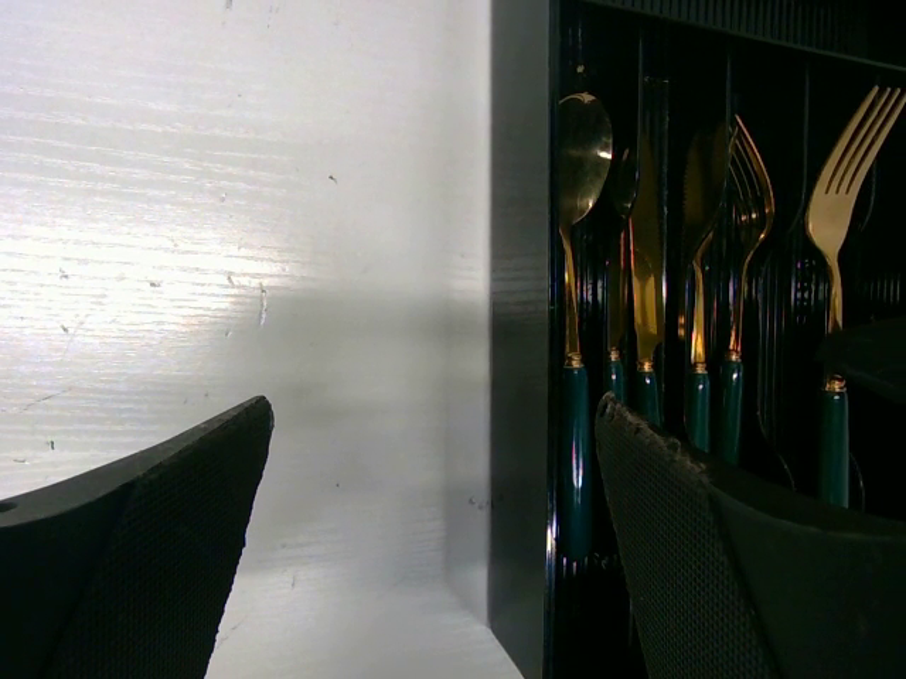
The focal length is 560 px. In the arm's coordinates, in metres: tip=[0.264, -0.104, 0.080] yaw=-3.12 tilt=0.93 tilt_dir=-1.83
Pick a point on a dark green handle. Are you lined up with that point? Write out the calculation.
Dark green handle: pixel (574, 498)
Where the gripper would land, going straight down: (375, 387)
Gap right in the picture ≈ 0.077 m
Gap up in the picture ≈ -0.045 m
Picture right, in the arm's axes = (cos(yaw), sin(yaw)) = (cos(-3.12), sin(-3.12)) = (-1.000, -0.022)
Picture up, in the arm's axes = (-sin(yaw), cos(yaw)) = (0.022, -1.000)
Move = gap right · picture right + gap up · picture up = 0.077 · (-1.000, -0.022) + (-0.045) · (0.022, -1.000) = (-0.078, 0.043) m
New position = tip + move = (0.264, -0.104) + (-0.078, 0.043) = (0.186, -0.061) m
Distance to move = √((-0.078)² + 0.043²) = 0.089 m
Lined up (within 0.02 m)? 0.089 ≥ 0.02, so no
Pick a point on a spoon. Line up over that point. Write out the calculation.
Spoon: pixel (583, 133)
Where the gripper would land, going straight down: (375, 387)
Gap right in the picture ≈ 0.067 m
Gap up in the picture ≈ 0.094 m
Picture right, in the arm's axes = (cos(yaw), sin(yaw)) = (cos(-3.12), sin(-3.12)) = (-1.000, -0.022)
Picture up, in the arm's axes = (-sin(yaw), cos(yaw)) = (0.022, -1.000)
Move = gap right · picture right + gap up · picture up = 0.067 · (-1.000, -0.022) + 0.094 · (0.022, -1.000) = (-0.065, -0.095) m
New position = tip + move = (0.264, -0.104) + (-0.065, -0.095) = (0.199, -0.199) m
Distance to move = √((-0.065)² + (-0.095)²) = 0.115 m
Lined up before moving (within 0.02 m)? 0.115 ≥ 0.02, so no
